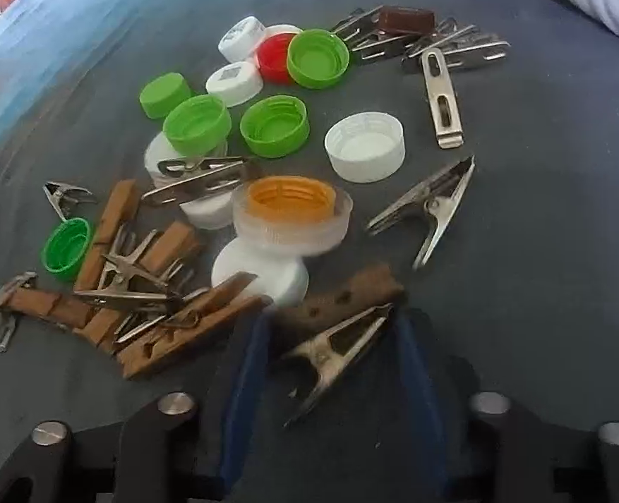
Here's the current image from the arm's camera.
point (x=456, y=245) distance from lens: 13.0 cm.
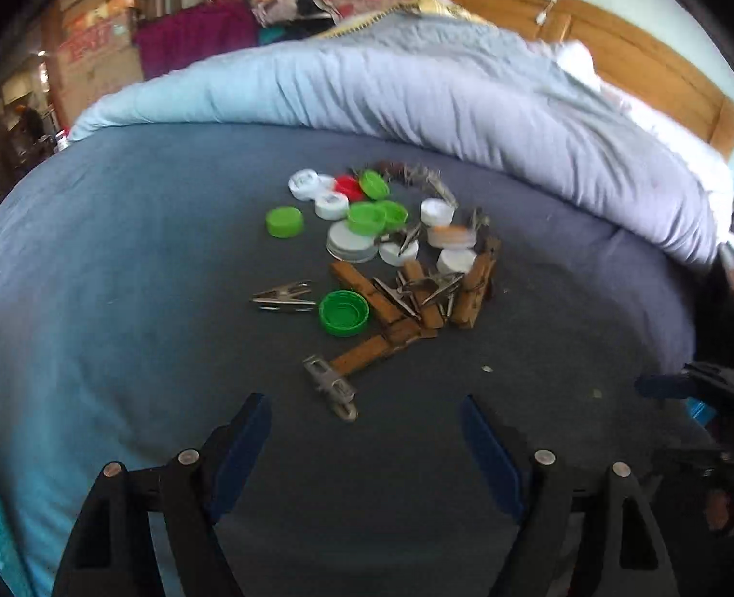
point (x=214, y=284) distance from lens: 19.1 cm.
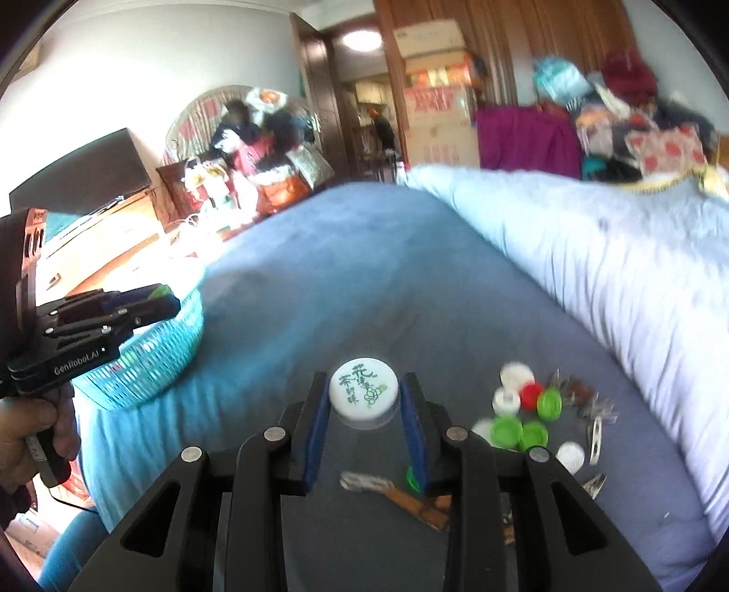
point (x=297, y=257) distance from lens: 61.5 cm.
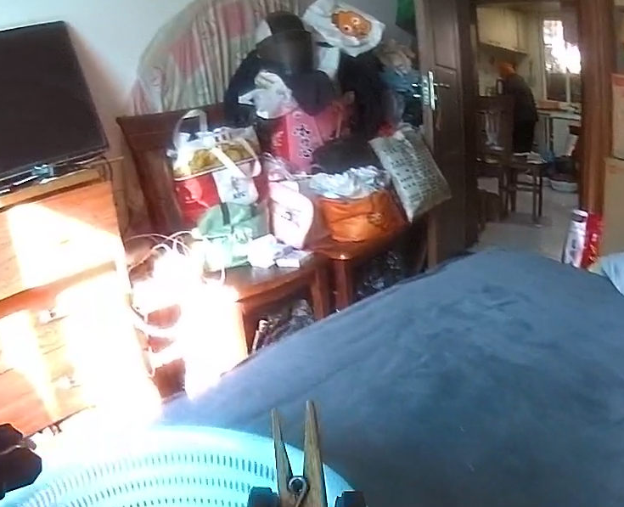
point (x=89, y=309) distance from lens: 117.4 cm.
